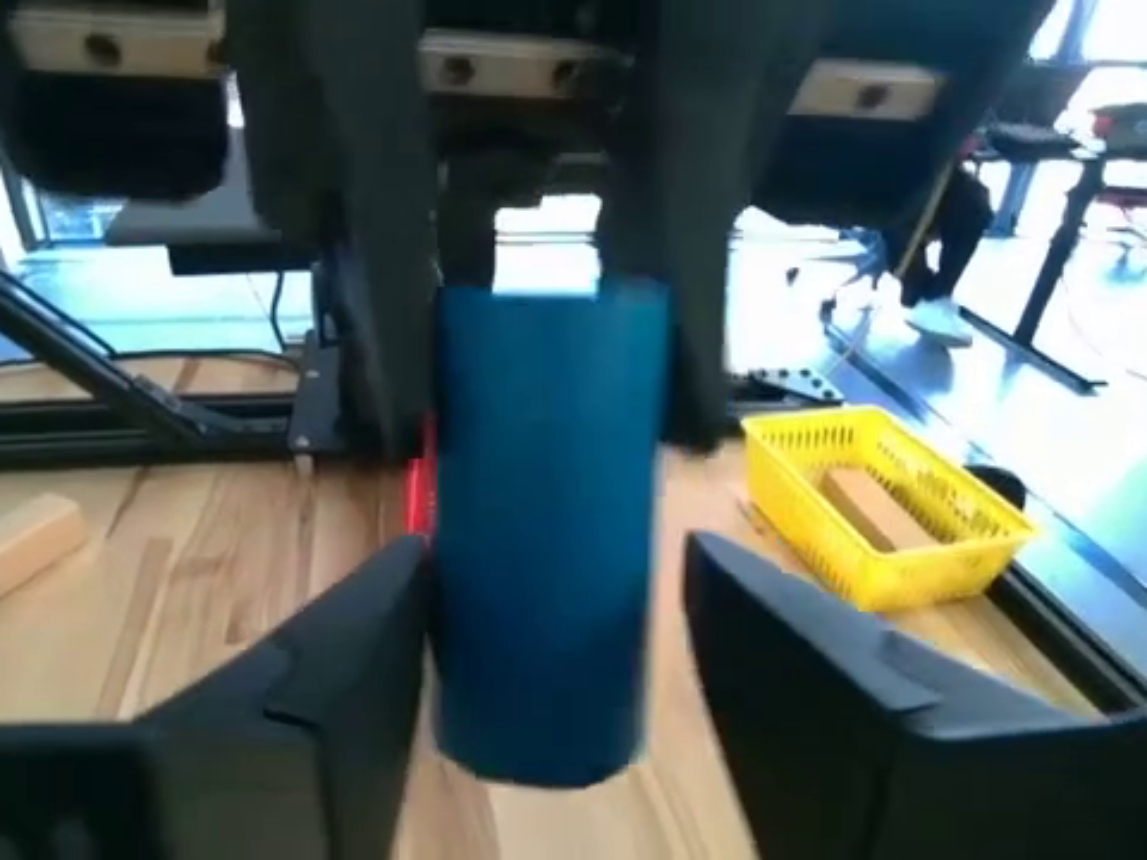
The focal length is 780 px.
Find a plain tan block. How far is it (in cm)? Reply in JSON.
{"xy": [37, 533], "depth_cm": 45.0}
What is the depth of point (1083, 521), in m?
2.035
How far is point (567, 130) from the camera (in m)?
0.145
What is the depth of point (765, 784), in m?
0.080
